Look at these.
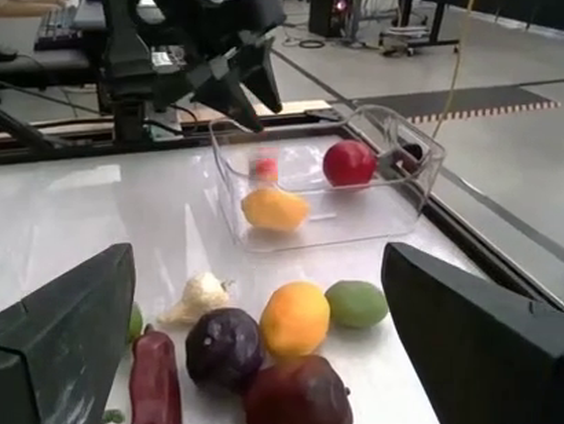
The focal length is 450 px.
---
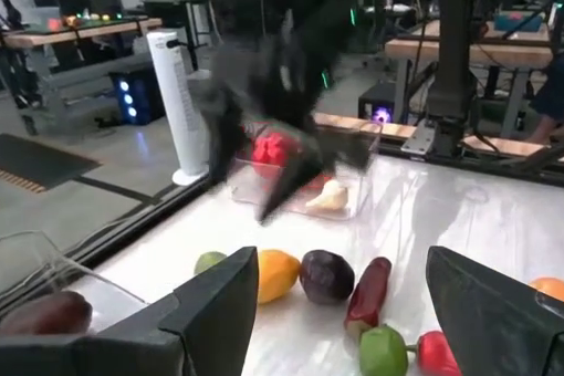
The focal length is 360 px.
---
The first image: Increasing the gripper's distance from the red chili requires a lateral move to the right.
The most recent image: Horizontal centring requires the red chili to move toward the left.
